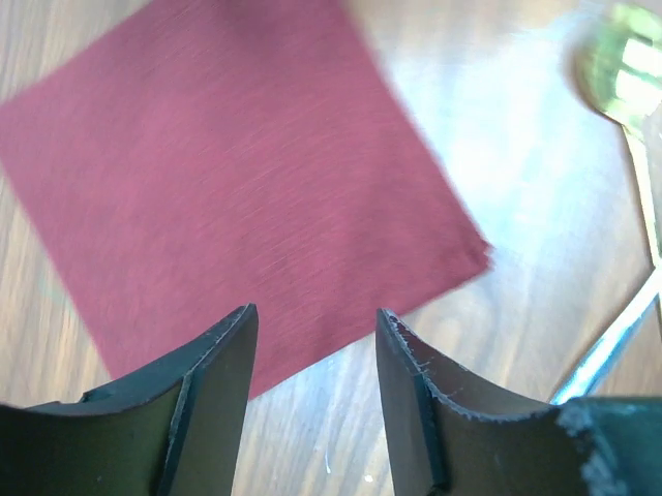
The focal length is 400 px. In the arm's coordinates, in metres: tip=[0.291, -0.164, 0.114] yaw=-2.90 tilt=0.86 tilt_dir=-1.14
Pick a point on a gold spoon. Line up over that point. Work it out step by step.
Gold spoon: at (619, 64)
Going straight down, the gripper lands at: (356, 290)
Error right in the picture ≈ 0.142 m
Error up in the picture ≈ 0.125 m
Picture right, in the arm's axes = (cos(yaw), sin(yaw)) = (cos(-2.90), sin(-2.90)) = (-0.971, -0.239)
Picture up, in the arm's axes = (-sin(yaw), cos(yaw)) = (0.239, -0.971)
Move = error right × picture right + error up × picture up = 0.142 × (-0.971, -0.239) + 0.125 × (0.239, -0.971) = (-0.108, -0.155) m
Target = tip + move = (0.291, -0.164) + (-0.108, -0.155) = (0.183, -0.319) m
Distance to move = √((-0.108)² + (-0.155)²) = 0.189 m
Lined up before the move (within 0.02 m)? 0.189 ≥ 0.02, so no
